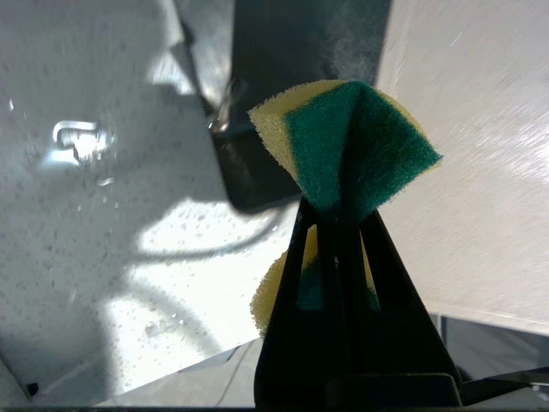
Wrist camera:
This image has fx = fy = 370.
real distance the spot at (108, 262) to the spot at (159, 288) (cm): 3.6
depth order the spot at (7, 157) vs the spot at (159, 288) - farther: spot at (159, 288)
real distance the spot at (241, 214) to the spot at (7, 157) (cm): 13.4
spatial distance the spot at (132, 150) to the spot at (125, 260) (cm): 7.1
